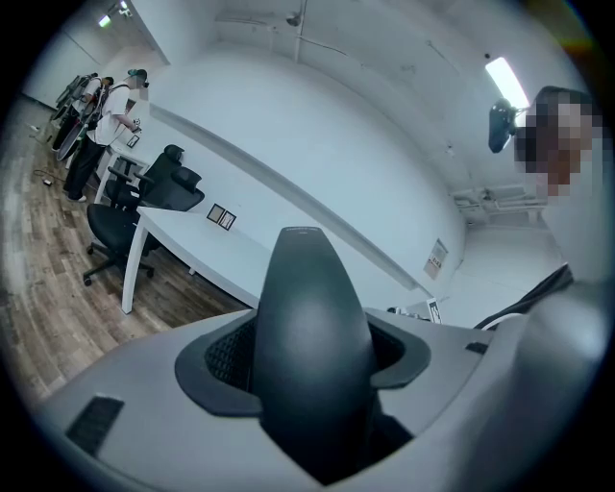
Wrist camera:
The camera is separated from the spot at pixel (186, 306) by 94 cm.
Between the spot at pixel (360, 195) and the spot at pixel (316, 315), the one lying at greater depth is the spot at pixel (360, 195).
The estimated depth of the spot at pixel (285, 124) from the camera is 123 cm.
